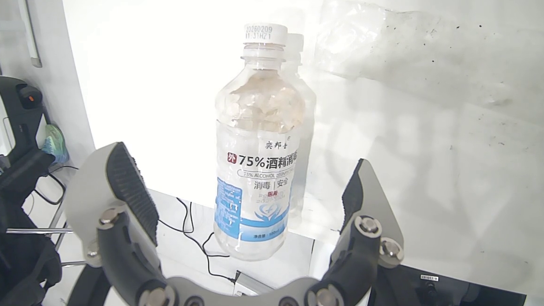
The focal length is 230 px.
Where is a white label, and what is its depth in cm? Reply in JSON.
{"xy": [257, 163], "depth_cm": 15.3}
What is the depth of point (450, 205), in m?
0.161
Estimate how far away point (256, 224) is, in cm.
16.8
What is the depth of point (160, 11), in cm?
21.2
